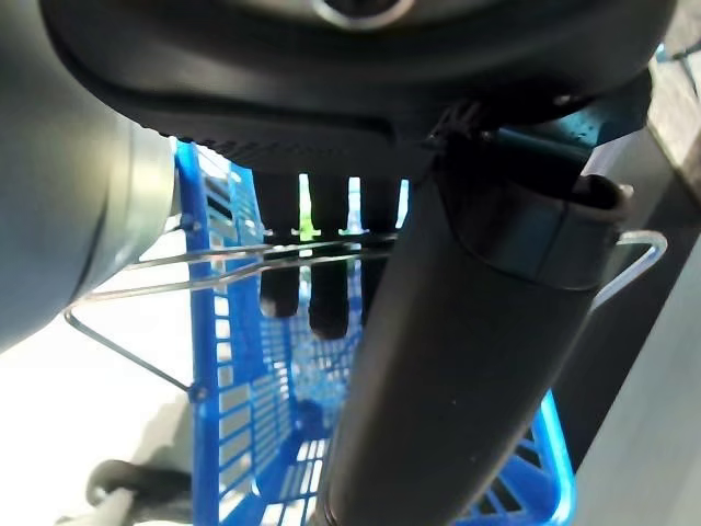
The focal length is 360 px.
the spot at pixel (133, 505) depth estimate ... 0.54 m.
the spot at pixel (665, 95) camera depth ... 0.73 m.
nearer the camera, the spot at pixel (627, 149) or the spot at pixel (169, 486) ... The spot at pixel (169, 486).
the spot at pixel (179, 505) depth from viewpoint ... 0.56 m.
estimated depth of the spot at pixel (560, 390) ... 0.64 m.
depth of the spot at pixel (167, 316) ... 0.56 m.
